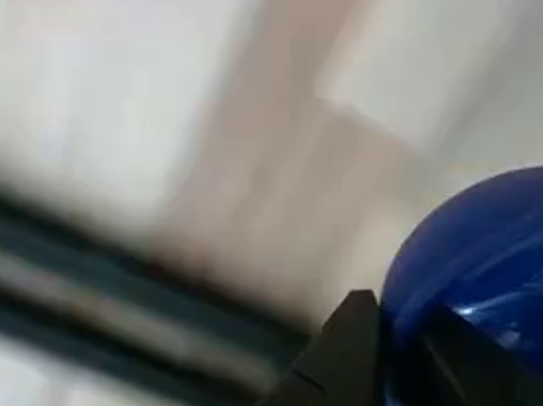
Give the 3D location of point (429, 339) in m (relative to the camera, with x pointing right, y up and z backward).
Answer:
(0.021, -0.018, -0.082)

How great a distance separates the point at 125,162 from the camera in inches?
10.48

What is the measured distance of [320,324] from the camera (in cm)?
29.7

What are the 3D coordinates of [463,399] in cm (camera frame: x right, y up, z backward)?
(2.0, -2.1, -6.6)

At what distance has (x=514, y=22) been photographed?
20.5 centimetres

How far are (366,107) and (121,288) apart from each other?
0.138 metres

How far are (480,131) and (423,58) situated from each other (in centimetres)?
3.5

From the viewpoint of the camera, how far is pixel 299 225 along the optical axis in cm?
26.7

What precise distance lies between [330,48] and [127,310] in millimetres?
152

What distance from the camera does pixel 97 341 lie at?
0.313m

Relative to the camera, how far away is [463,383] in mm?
69

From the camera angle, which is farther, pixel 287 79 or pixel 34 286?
pixel 34 286

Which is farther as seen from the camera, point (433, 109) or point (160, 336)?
point (160, 336)

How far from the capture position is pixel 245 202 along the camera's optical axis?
0.872 feet

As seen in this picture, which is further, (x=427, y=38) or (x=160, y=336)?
(x=160, y=336)

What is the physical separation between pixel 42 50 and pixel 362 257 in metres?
0.149

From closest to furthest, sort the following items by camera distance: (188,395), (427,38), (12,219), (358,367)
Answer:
(358,367) → (427,38) → (12,219) → (188,395)

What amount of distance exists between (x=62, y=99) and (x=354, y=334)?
0.661ft

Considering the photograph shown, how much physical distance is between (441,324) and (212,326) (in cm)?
21.7

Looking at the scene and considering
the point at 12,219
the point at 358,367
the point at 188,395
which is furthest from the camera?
the point at 188,395

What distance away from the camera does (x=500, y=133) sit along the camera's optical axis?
227 mm

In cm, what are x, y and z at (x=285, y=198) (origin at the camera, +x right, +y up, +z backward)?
(0.6, 0.2, -26.1)

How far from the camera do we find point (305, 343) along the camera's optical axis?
0.300m
